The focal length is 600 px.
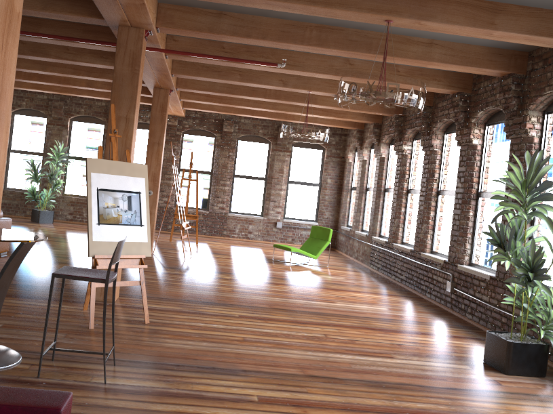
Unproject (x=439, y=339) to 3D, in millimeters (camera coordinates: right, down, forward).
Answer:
(1798, 1468, 6757)

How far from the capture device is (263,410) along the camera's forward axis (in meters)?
4.00

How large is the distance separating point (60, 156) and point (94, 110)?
1596 mm

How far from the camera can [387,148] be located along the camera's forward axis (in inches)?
507

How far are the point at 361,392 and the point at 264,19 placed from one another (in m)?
4.20

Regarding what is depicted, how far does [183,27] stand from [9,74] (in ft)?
14.5

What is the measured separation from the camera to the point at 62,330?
532 centimetres

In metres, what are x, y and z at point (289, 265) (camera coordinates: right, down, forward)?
(0.25, 1.15, 11.79)

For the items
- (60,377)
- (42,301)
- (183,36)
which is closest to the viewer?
(60,377)

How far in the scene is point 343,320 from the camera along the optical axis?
721cm

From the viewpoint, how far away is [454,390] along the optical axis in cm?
494

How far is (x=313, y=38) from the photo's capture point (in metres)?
6.82

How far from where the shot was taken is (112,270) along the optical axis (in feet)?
21.9

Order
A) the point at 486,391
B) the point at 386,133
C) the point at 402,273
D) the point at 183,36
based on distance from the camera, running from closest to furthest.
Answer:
1. the point at 486,391
2. the point at 183,36
3. the point at 402,273
4. the point at 386,133

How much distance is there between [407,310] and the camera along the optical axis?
836cm

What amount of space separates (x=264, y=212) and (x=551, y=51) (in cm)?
1029

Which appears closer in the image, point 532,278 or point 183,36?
point 532,278

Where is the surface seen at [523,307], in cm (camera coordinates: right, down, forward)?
(240, 98, 596)

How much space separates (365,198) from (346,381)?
9.78 m

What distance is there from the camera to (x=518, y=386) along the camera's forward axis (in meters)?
5.28

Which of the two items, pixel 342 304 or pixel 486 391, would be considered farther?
pixel 342 304

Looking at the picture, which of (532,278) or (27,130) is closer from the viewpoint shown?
(532,278)

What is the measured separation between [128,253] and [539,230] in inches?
180
